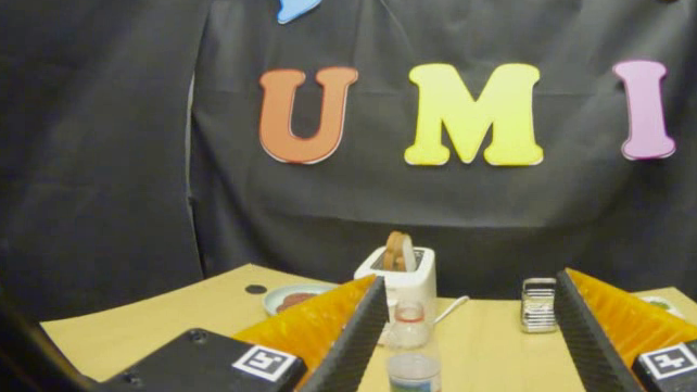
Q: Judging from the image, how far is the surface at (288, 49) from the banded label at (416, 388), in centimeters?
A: ~111.1 centimeters
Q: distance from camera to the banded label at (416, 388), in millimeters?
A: ~321 millimeters
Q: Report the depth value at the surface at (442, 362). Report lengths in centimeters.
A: ~50.7 centimeters
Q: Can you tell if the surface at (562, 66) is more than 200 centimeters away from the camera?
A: no
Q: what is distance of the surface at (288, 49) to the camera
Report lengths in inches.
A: ~42.5 inches
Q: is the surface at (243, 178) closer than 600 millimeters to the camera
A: no
